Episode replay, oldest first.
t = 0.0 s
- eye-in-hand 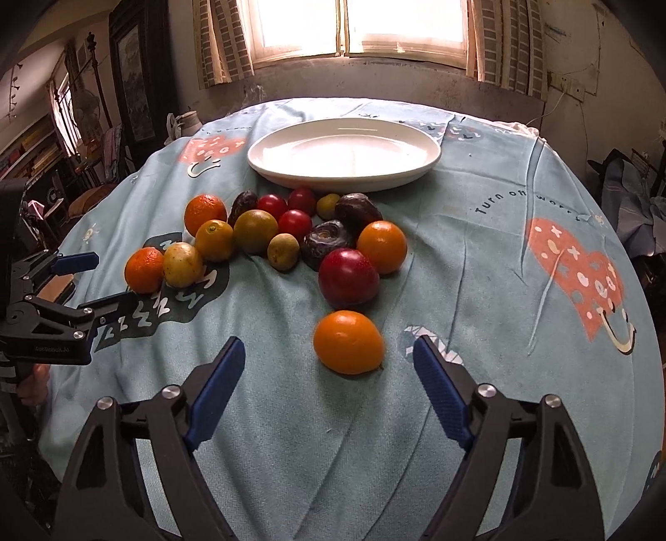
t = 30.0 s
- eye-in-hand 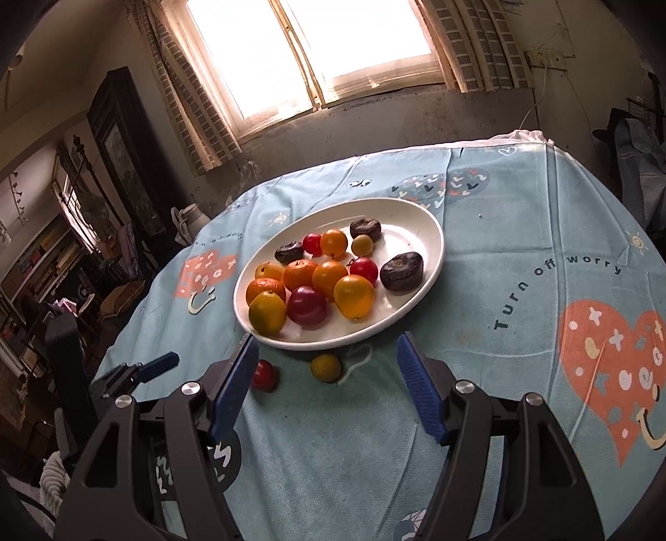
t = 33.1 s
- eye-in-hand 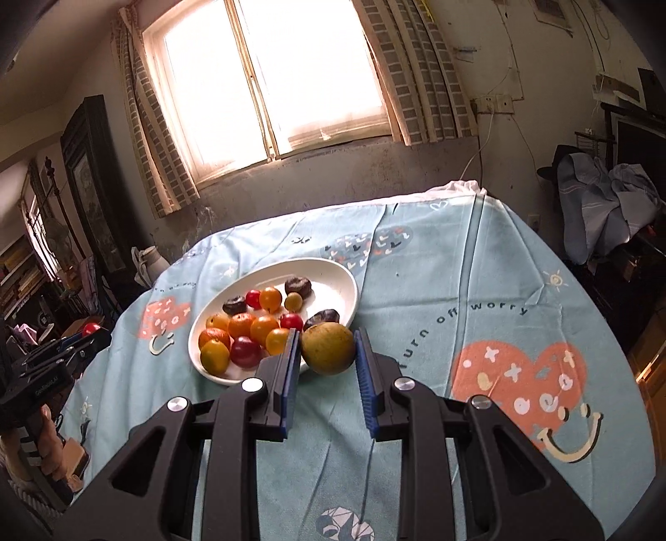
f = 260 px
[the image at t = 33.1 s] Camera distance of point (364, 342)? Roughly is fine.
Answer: About 106 mm from the camera.
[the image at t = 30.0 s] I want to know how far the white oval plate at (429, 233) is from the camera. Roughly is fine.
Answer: Depth: 275 mm.
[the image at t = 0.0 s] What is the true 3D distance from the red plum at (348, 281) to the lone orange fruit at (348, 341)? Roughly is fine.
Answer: It's about 39 mm.
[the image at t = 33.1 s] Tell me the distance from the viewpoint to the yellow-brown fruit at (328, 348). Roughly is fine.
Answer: Its depth is about 106 mm.
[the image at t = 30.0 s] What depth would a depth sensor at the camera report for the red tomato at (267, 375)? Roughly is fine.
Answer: Approximately 215 mm.
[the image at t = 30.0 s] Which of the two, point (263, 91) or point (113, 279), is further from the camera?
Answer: Point (113, 279) is more distant.
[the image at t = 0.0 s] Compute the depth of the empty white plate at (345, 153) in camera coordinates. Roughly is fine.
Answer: It's 339 mm away.
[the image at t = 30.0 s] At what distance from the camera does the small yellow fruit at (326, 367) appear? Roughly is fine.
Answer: Maybe 202 mm.
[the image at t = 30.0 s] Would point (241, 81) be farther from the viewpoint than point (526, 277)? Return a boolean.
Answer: True
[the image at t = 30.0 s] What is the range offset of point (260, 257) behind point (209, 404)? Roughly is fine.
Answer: Just about 294 mm.
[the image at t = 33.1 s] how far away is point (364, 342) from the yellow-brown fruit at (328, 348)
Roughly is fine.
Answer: It's about 16 mm.
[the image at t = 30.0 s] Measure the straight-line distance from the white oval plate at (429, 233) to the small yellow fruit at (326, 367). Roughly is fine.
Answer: About 184 mm.
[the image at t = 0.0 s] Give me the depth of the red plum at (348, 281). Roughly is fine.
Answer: Its depth is about 156 mm.
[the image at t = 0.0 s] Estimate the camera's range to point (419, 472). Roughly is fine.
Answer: Around 97 mm.
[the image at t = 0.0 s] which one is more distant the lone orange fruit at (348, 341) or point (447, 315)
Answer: Farther: point (447, 315)
